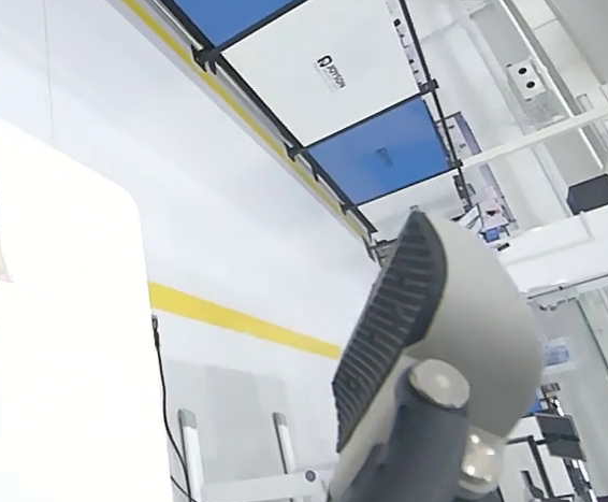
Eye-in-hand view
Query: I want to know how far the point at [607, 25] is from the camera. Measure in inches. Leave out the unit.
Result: 237.5
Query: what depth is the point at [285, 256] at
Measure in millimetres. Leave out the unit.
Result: 2977
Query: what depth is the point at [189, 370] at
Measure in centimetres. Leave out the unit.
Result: 168.2
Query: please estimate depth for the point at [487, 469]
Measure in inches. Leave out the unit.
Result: 3.6
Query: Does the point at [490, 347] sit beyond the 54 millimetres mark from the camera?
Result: Yes.
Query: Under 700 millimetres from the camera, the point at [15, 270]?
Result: Yes.
